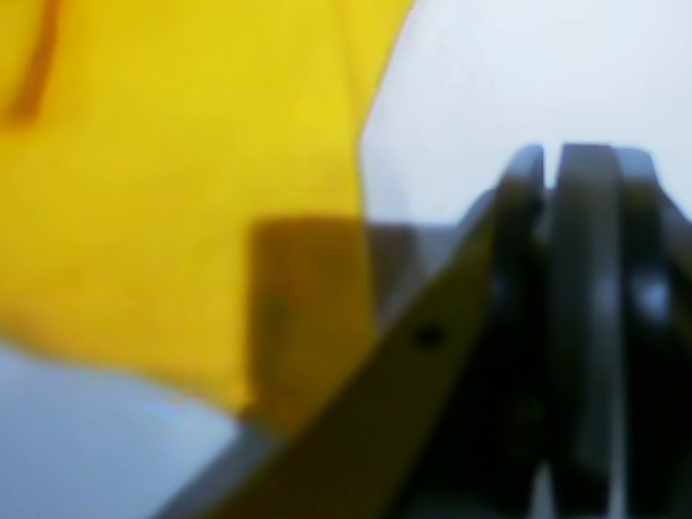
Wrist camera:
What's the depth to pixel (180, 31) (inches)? ~6.1 in
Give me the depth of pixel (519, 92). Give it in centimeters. ~15.3 cm
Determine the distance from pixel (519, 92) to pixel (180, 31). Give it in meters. ~0.056 m
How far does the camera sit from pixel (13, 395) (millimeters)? ~174 mm
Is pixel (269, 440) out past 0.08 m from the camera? yes
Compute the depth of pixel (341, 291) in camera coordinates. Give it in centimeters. ~16.2 cm
